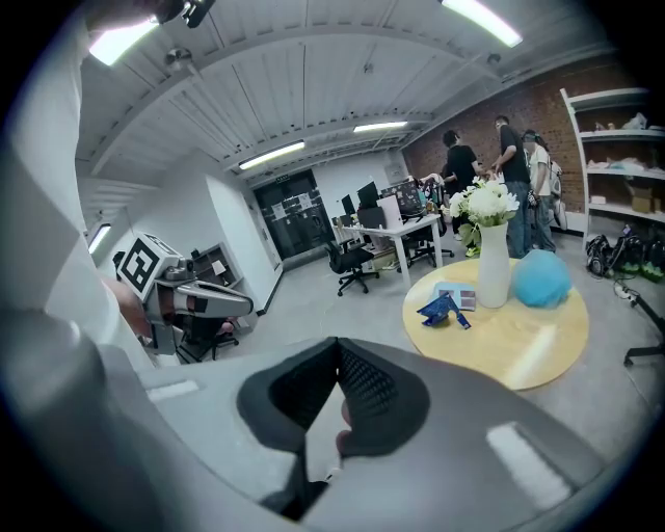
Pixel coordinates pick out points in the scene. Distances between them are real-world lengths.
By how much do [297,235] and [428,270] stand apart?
11.451ft

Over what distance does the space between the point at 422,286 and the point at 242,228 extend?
2.89 m

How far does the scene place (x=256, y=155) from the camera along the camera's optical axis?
220.7cm

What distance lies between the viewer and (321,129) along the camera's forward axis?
7.466 feet

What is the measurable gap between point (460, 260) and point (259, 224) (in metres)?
4.20

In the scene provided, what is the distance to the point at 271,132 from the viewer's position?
2.01 m

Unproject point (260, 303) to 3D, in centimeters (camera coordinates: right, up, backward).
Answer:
(-119.9, -65.3, -225.1)

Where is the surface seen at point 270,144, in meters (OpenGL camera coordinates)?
(-1.145, 2.013, -2.203)

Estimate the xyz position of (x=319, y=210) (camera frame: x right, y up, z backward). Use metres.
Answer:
(-0.503, 1.461, -4.279)

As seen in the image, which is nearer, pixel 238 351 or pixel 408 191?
pixel 408 191

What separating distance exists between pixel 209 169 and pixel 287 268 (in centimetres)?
294.2

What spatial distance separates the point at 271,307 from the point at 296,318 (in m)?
0.77

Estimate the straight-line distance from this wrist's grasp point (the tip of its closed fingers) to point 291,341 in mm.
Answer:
1706

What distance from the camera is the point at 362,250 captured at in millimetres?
2185

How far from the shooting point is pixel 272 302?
8.432ft

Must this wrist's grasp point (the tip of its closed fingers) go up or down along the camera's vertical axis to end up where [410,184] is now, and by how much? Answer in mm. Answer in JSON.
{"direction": "up", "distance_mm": 777}

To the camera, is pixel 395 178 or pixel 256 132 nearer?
pixel 256 132

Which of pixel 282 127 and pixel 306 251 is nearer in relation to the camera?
pixel 282 127

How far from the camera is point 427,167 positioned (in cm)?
353.5

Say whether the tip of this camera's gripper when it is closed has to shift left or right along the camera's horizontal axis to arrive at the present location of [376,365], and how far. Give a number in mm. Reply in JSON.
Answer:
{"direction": "right", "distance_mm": 27}

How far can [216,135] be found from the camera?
58.12 inches

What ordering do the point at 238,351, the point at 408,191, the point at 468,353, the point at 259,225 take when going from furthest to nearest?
1. the point at 259,225
2. the point at 238,351
3. the point at 408,191
4. the point at 468,353

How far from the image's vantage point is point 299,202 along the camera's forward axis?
4.13m

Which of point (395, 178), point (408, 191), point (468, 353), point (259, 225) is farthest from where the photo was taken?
point (395, 178)

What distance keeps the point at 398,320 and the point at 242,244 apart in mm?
2486

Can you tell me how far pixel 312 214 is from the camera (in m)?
4.29

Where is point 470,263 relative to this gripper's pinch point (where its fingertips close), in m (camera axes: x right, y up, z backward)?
(0.596, 0.047, -0.467)
